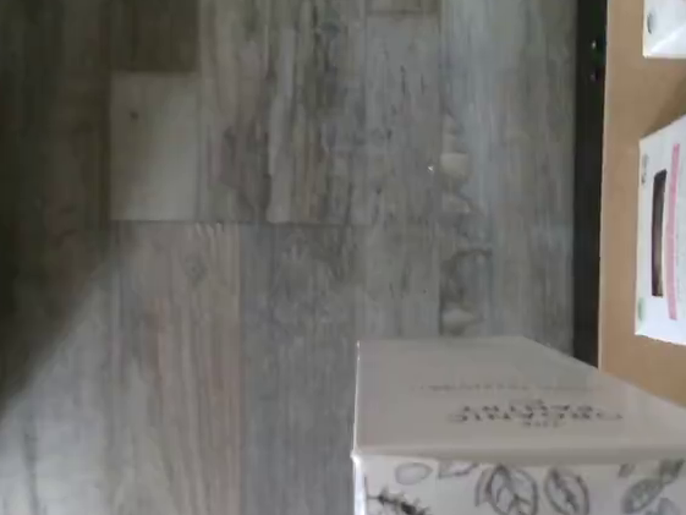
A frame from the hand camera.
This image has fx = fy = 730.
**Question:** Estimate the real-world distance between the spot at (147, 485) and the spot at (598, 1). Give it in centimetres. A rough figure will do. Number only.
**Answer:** 46

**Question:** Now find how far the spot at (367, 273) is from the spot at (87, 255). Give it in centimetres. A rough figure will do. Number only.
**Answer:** 20

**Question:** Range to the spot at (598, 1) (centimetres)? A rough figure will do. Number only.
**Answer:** 49

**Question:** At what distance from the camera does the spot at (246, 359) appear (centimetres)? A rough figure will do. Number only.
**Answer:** 53

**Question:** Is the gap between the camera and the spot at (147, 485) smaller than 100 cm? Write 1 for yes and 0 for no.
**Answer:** 1

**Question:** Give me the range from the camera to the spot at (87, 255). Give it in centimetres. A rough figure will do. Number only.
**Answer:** 54

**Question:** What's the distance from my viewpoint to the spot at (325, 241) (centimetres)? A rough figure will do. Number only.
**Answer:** 53

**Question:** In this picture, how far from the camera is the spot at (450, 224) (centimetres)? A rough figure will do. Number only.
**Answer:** 53

